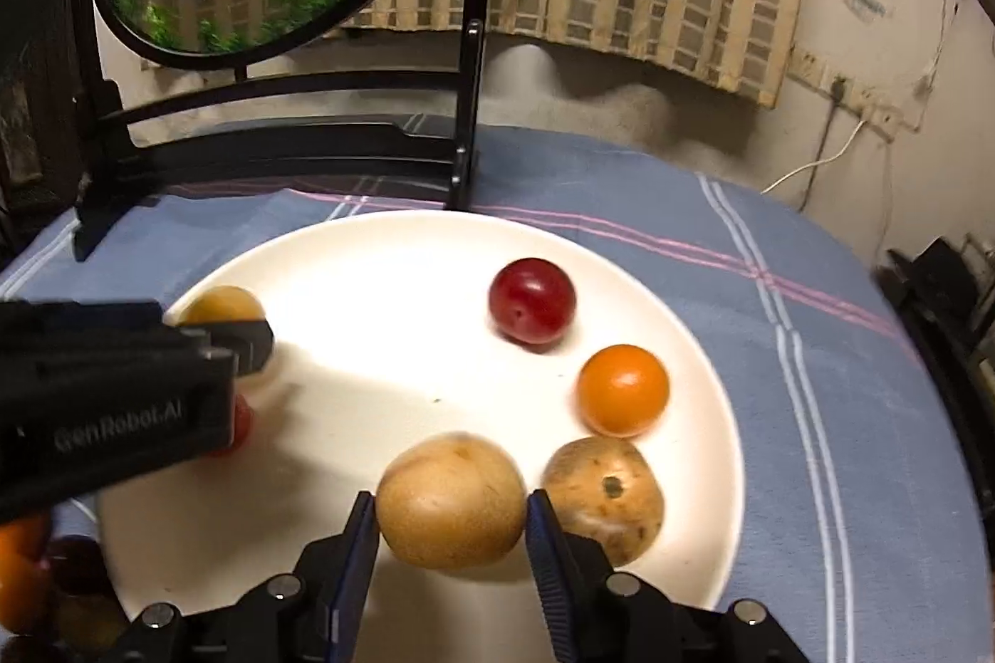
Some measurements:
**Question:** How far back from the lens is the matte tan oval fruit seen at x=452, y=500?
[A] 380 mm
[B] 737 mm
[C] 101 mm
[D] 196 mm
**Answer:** [C] 101 mm

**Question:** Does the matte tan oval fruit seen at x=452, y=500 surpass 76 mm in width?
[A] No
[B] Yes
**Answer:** [A] No

